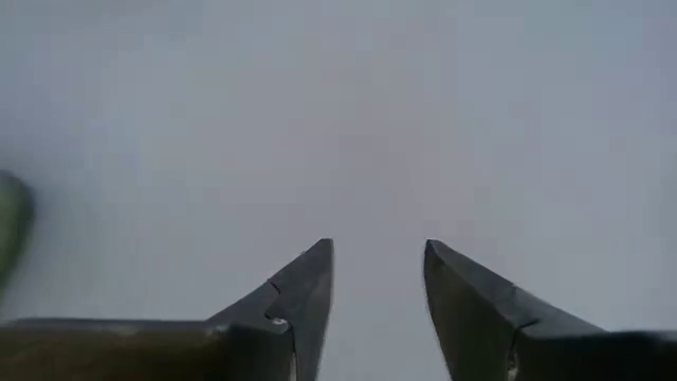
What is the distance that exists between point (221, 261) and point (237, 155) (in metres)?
0.070

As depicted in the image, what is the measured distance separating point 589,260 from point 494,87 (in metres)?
0.153

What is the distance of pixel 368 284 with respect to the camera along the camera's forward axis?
0.775 ft

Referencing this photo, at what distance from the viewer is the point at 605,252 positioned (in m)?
0.264

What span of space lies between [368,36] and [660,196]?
262 millimetres

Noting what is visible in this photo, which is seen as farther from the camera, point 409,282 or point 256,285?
point 409,282

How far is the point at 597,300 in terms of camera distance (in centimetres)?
26.4

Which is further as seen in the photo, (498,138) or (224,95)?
(498,138)

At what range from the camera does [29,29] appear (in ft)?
0.658

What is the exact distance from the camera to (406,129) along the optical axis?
23.7cm

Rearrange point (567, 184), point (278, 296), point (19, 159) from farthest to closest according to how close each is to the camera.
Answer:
point (567, 184) > point (19, 159) > point (278, 296)

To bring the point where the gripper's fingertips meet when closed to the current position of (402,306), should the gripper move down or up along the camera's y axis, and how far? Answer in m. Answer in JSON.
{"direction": "down", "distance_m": 0.060}

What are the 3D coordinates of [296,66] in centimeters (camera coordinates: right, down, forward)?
(-3.0, -8.4, 22.4)

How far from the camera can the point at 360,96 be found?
231 mm

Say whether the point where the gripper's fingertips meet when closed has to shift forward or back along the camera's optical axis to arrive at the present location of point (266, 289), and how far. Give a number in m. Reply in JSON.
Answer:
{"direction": "back", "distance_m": 0.040}

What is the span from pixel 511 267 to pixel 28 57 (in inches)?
13.50

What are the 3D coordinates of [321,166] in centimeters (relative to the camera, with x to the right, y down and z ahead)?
(-1.4, -1.8, 22.9)

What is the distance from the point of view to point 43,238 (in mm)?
205

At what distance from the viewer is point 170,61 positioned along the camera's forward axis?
0.698 feet

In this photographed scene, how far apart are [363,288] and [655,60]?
11.29 inches

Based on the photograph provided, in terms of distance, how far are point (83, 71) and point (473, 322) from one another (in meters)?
0.249

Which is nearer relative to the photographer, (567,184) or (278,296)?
(278,296)

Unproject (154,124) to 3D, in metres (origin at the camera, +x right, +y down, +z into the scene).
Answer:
(-0.117, -0.043, 0.213)

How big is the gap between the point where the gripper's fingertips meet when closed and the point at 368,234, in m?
0.126

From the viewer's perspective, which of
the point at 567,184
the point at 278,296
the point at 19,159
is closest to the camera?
the point at 278,296

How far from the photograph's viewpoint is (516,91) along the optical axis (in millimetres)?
248

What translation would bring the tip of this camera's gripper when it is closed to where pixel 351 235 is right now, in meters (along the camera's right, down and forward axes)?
(-0.003, 0.009, 0.124)
